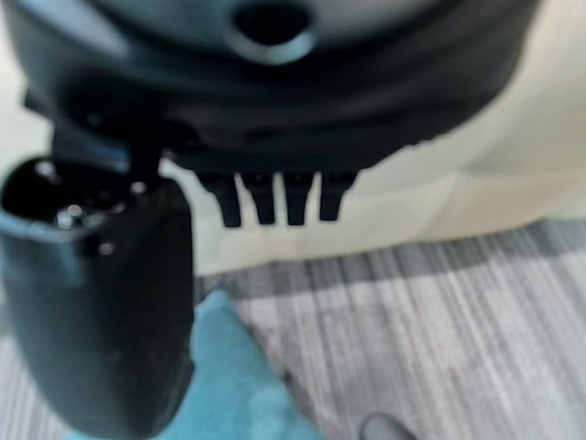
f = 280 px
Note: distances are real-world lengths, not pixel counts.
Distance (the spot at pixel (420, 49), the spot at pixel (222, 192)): 86 millimetres
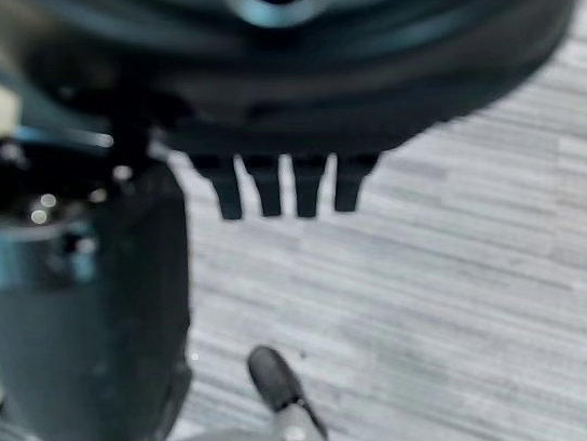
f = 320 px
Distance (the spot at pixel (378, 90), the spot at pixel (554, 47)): 44 millimetres
